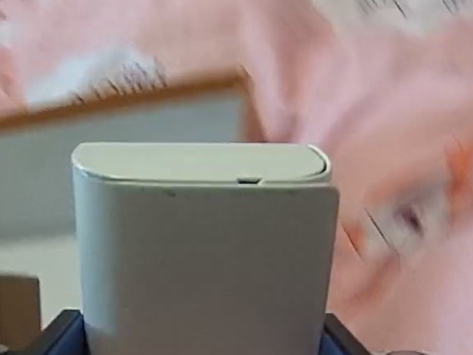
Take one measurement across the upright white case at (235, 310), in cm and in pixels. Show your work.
Real size ≈ 4.8 cm
Endpoints: (81, 310), (324, 310)
Size in pixels = 324 − 81 = 243 px
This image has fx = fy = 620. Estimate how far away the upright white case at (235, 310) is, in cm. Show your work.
Distance = focal length × real size ÷ size in pixels = 620 × 4.8 ÷ 243 = 12.2 cm
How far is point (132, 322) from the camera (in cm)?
11.8
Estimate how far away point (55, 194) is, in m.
0.461
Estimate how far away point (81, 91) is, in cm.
55.2
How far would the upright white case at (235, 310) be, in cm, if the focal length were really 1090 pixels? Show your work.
Distance = focal length × real size ÷ size in pixels = 1090 × 4.8 ÷ 243 = 21.5 cm
